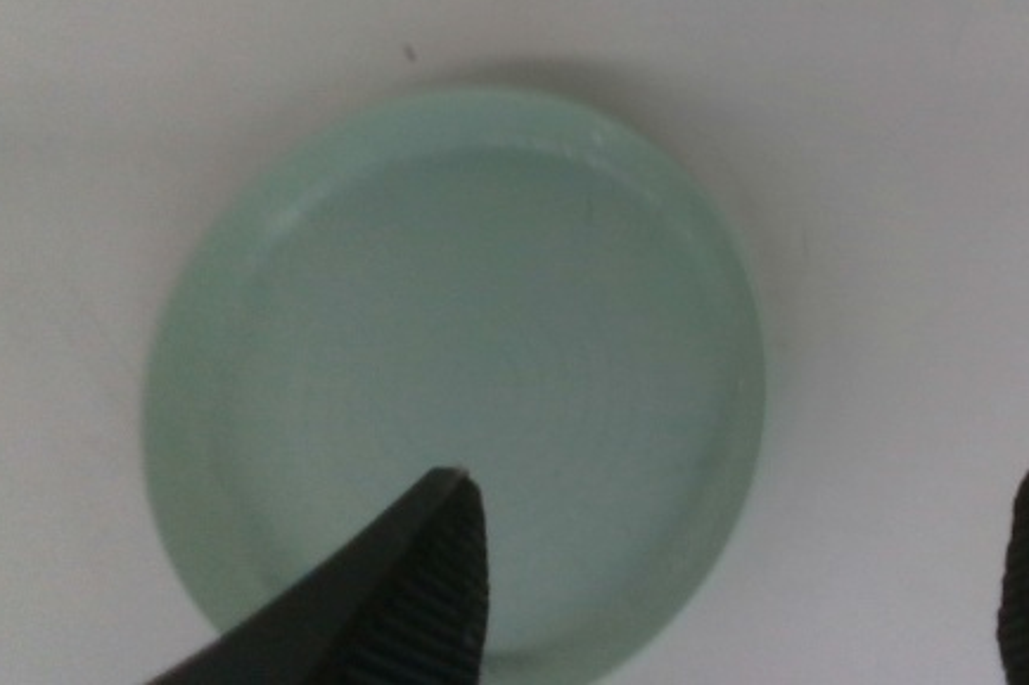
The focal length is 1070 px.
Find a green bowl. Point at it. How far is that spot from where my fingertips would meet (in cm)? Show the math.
Where the fingertips would meet: pixel (738, 553), depth ~ 11.9 cm
Green bowl: pixel (463, 302), depth ~ 32.9 cm
Ahead = object depth - fingertip depth = 32.9 - 11.9 = 21.0 cm
Right of the fingertips ~ -7.1 cm
Down from the fingertips ~ -2.0 cm
Straight-line distance = sqrt(ahead**2 + right**2 + down**2) = sqrt(21.0**2 + (-7.1)**2 + (-2.0)**2) = 22.3 cm
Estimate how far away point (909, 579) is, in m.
0.292
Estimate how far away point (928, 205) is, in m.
0.317
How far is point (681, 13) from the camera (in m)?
0.344
